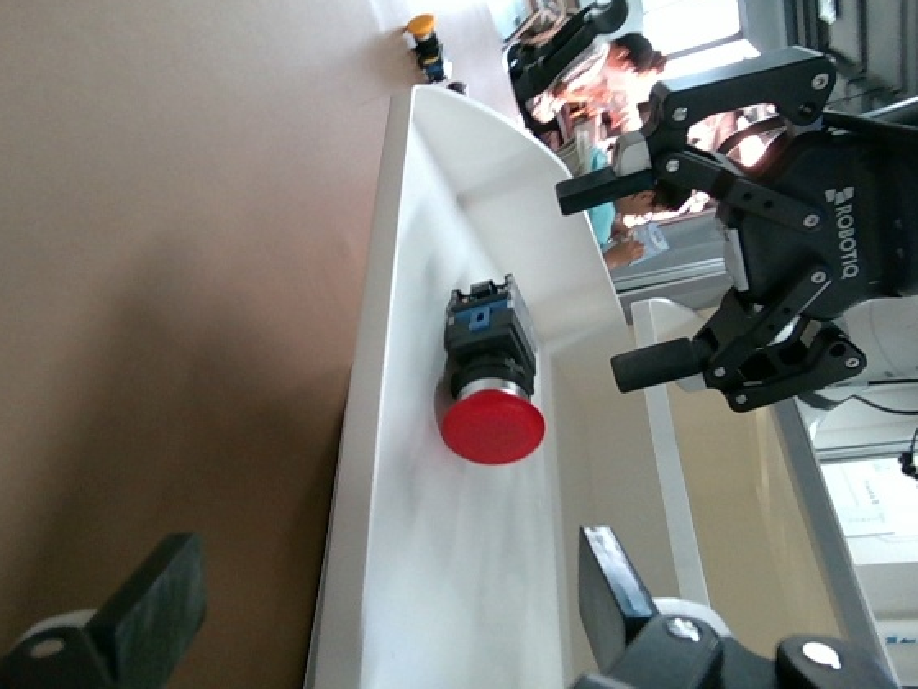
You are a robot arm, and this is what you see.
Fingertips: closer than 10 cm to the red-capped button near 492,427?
yes
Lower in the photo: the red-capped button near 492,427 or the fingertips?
the fingertips
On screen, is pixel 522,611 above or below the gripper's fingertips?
below
